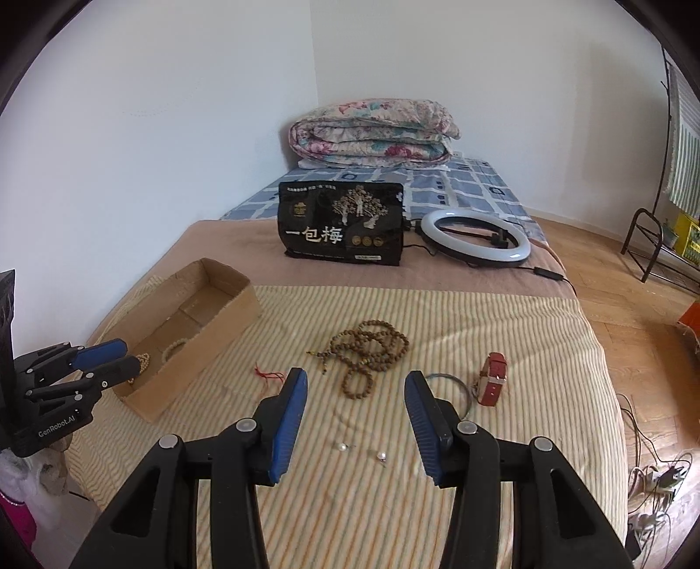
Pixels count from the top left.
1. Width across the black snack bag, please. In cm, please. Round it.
15 cm
